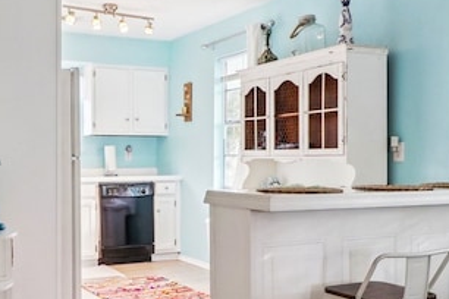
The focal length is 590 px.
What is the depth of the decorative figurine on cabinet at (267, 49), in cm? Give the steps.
Endpoints: (264, 23), (267, 63)
Physical size ≈ 35.1 cm
Apparent size = √((267 - 264)² + (63 - 23)²) = 40 px
Distance = focal length × physical size / apparent size = 590 × 35.1 / 40 = 517.7 cm
